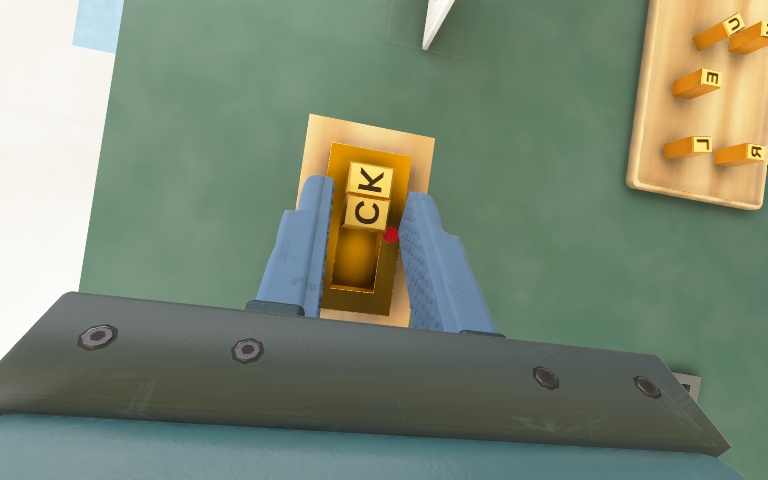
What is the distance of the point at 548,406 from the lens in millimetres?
61

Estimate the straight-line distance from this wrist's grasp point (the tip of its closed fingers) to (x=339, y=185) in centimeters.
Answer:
1.9

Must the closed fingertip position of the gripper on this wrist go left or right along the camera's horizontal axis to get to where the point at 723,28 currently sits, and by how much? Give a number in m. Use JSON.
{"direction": "right", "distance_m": 0.277}

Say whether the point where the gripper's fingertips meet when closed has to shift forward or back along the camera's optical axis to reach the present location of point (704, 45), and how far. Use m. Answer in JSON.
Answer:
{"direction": "forward", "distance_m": 0.164}

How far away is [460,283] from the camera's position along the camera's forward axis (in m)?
0.104

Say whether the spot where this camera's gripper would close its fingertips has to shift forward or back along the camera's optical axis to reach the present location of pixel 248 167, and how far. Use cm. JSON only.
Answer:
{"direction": "forward", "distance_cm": 11.5}

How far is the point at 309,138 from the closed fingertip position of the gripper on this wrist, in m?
0.046

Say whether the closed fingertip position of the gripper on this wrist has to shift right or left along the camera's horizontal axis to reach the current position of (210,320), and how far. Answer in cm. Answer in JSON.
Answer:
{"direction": "left", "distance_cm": 2.1}

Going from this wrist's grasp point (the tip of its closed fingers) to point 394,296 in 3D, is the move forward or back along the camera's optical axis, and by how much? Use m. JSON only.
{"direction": "forward", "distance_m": 0.026}

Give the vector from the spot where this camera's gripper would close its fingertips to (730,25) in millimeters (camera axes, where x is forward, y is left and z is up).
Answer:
(145, -281, 156)

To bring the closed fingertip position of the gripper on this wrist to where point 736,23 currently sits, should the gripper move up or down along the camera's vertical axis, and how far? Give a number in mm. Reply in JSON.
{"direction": "up", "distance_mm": 158}

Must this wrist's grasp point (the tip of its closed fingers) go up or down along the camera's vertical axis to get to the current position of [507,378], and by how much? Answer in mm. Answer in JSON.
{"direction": "down", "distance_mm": 37}

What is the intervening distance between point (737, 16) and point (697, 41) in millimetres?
27

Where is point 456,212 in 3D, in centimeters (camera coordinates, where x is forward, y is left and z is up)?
(29.2, -5.7, 2.1)

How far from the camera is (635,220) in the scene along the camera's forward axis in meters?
0.319

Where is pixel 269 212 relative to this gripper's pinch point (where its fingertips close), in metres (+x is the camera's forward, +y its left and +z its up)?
(0.117, 0.076, 0.006)

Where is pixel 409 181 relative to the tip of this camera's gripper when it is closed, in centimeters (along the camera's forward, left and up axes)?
(2.7, -1.9, 1.4)

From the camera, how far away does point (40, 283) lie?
1.003m

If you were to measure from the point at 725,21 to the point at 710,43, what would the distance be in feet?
0.058
